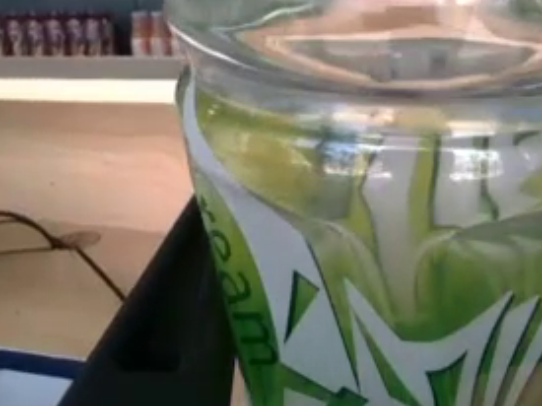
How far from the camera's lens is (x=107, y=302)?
52.1cm

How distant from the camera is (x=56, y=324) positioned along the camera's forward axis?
50.1cm

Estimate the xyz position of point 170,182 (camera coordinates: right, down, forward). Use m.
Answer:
(-0.093, -0.019, 0.627)

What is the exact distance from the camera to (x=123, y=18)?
7.645 ft

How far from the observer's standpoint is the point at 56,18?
2186 millimetres

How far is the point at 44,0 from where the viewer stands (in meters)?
2.37

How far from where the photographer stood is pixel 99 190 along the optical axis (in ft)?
2.17

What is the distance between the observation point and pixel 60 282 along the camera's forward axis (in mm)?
568

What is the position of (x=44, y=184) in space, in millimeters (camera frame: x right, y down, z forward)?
(-230, -19, 696)

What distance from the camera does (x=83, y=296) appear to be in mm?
536

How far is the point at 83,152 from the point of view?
65.2 cm
